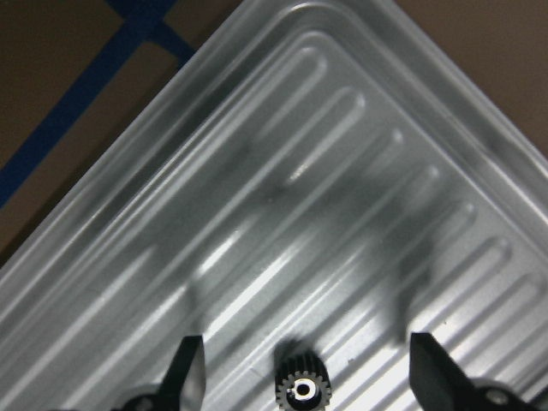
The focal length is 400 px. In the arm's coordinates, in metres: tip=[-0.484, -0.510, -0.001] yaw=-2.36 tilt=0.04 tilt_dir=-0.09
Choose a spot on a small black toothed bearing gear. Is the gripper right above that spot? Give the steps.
Small black toothed bearing gear: pixel (303, 385)
Spot straight below the gripper: (306, 351)
Gap right in the picture ~ -0.001 m
Gap up in the picture ~ -0.010 m
Picture right, in the arm's axes = (cos(yaw), sin(yaw)) = (cos(-2.36), sin(-2.36)) = (-0.710, -0.704)
Picture up, in the arm's axes = (-sin(yaw), cos(yaw)) = (0.704, -0.710)
Move = gap right * picture right + gap up * picture up = -0.001 * (-0.710, -0.704) + (-0.010) * (0.704, -0.710) = (-0.006, 0.008) m
Target = tip + move = (-0.484, -0.510) + (-0.006, 0.008) = (-0.490, -0.502) m
Length of the move = sqrt((-0.006)**2 + 0.008**2) = 0.010 m
Lined up (within 0.02 m)? 0.010 < 0.02, so yes
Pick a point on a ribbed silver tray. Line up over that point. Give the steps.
Ribbed silver tray: pixel (320, 192)
Spot straight below the gripper: (306, 351)
Gap right in the picture ~ 0.006 m
Gap up in the picture ~ 0.064 m
Picture right, in the arm's axes = (cos(yaw), sin(yaw)) = (cos(-2.36), sin(-2.36)) = (-0.710, -0.704)
Picture up, in the arm's axes = (-sin(yaw), cos(yaw)) = (0.704, -0.710)
Move = gap right * picture right + gap up * picture up = 0.006 * (-0.710, -0.704) + 0.064 * (0.704, -0.710) = (0.041, -0.050) m
Target = tip + move = (-0.484, -0.510) + (0.041, -0.050) = (-0.443, -0.560) m
Length of the move = sqrt(0.041**2 + (-0.050)**2) = 0.065 m
Lined up before moving (within 0.02 m)? 0.065 >= 0.02, so no
